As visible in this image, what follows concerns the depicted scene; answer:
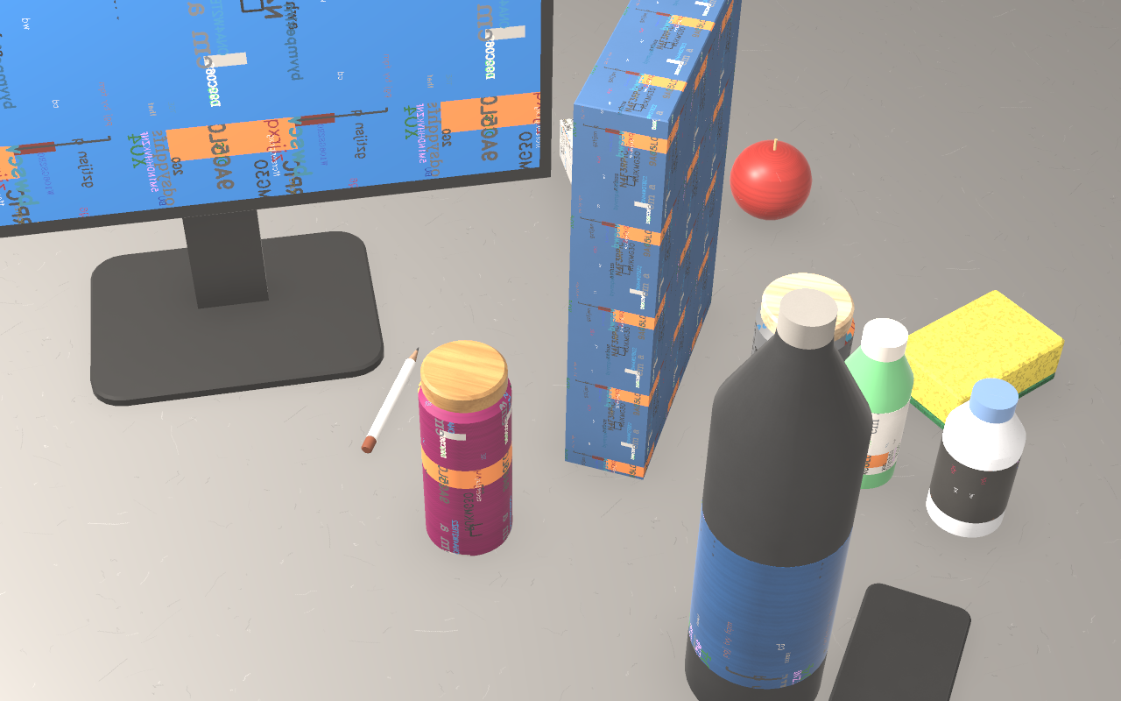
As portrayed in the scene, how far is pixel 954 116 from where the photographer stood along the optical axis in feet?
5.043

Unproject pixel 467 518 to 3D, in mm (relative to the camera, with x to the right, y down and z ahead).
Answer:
(-62, 111, 1113)

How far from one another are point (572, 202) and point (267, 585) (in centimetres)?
33.1

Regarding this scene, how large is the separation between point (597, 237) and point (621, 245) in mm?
16

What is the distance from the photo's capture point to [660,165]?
3.317 ft

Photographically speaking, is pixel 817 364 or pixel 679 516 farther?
pixel 679 516

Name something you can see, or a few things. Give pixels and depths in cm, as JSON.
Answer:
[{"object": "sponge", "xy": [979, 354], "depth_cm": 124.4}, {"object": "pen", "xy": [390, 403], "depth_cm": 124.2}]

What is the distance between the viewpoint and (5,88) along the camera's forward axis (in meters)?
1.138

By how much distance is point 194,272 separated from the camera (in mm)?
1288

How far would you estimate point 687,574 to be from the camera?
1.138 metres

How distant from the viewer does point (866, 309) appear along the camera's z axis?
1.339m

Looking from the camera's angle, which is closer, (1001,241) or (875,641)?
(875,641)

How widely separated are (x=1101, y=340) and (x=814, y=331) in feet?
1.780

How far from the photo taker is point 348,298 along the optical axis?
1325mm

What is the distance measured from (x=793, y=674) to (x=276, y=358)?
1.568 ft

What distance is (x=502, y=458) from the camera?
109.1cm

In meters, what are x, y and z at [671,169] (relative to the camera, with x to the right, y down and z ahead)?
(0.068, -0.111, 1.032)

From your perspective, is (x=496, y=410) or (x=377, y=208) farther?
(x=377, y=208)
